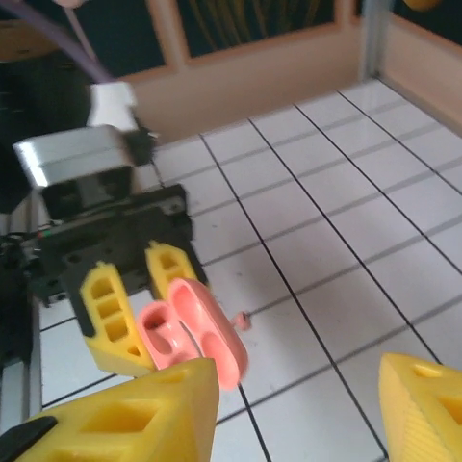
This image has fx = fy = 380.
fingertips → the small pink earbud seen at (243,320) - 360 millimetres.
the open charging case seen at (194,332) separation from fingertips - 107 millimetres.
